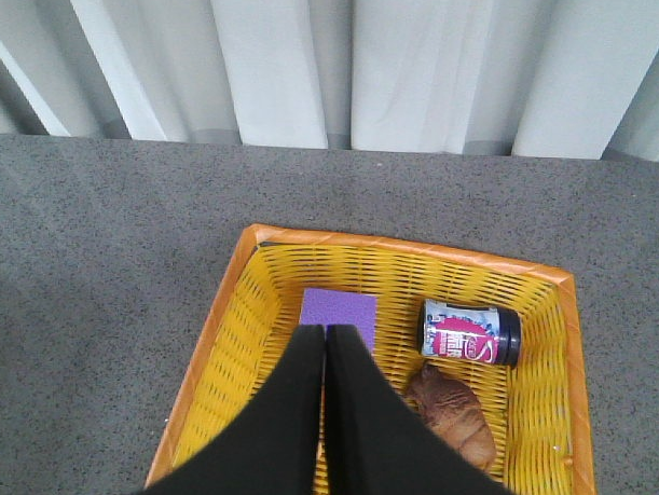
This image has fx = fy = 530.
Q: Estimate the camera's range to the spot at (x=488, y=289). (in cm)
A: 46.5 centimeters.
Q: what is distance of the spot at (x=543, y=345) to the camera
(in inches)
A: 17.3 inches.
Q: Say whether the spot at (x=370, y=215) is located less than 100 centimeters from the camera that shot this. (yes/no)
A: Yes.
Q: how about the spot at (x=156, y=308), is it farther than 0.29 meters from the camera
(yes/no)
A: Yes.
